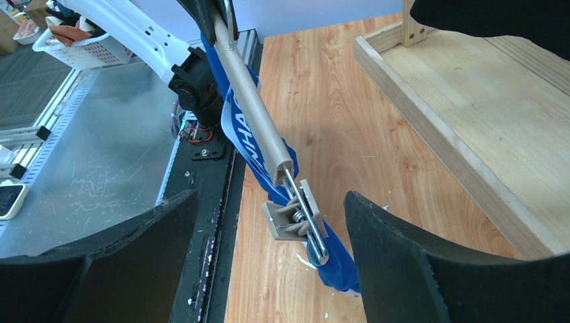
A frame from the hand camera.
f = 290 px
[request] Guess how far the surface at (82, 234) is from the lens. Measure in cm. No need to be exact.
[reply] 51
[request] Depth reading at the surface at (167, 122) (cm)? No need to be exact.
[reply] 63
[request] Camera-wise, the surface at (227, 152) or the surface at (158, 237), which is closer?
[reply] surface at (158, 237)
[request] Find the distance between the surface at (102, 83) and the camera. Measure in cm. No need to be exact.
[reply] 79
[request] Is the surface at (269, 136) less than 30 centimetres from the camera? Yes or no?
[reply] yes
[request] Tell me the distance between the camera and the surface at (300, 141). Measure in cm. No need to be exact.
[reply] 52
[request] Estimate the distance that separates the surface at (227, 152) and the surface at (167, 122). Measure in cm. No need to be exact.
[reply] 19
[request] Say how far the surface at (102, 83) is from the surface at (158, 237). Measure in cm. No need to be exact.
[reply] 86
